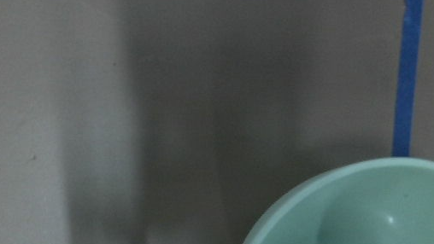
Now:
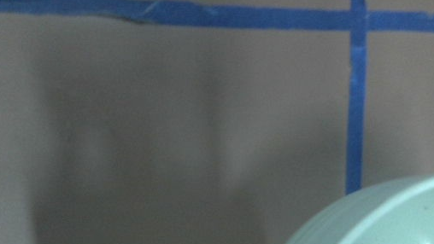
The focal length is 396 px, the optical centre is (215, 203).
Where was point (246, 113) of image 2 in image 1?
[292, 46]
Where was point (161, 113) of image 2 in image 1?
[206, 41]
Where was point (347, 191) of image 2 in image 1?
[396, 137]
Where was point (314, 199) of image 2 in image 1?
[359, 143]
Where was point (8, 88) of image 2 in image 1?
[63, 9]
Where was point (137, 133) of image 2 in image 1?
[181, 61]
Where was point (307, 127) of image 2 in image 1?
[357, 65]
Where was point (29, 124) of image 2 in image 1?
[80, 46]
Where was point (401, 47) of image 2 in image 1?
out of view
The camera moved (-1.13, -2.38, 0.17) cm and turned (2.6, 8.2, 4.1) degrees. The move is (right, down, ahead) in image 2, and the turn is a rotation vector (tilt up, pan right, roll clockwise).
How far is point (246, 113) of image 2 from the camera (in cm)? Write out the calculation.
Match in image 1: (292, 46)
Lens distortion: small
With the camera's turn undone = (292, 46) rotated by (-2.6, -8.2, -4.1) degrees = (223, 66)
Parallax in y = 66 − 113 = -47 px
Pixels from centre = 66 − 203 = -137 px
Depth = (focal length × move down − pixels from centre × move ahead) ÷ parallax = (396 × (-2.38) − (-137) × 0.17) ÷ (-47) = (-942.48 − (-23.29)) ÷ (-47) = -919.19 ÷ (-47) = 19.6 cm
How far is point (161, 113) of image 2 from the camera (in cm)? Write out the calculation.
Match in image 1: (206, 41)
Lens distortion: small
With the camera's turn undone = (206, 41) rotated by (-2.6, -8.2, -4.1) degrees = (138, 62)
Parallax in y = 62 − 113 = -51 px
Pixels from centre = 62 − 203 = -141 px
Depth = (focal length × move down − pixels from centre × move ahead) ÷ parallax = (396 × (-2.38) − (-141) × 0.17) ÷ (-51) = (-942.48 − (-23.97)) ÷ (-51) = -918.51 ÷ (-51) = 18.0 cm
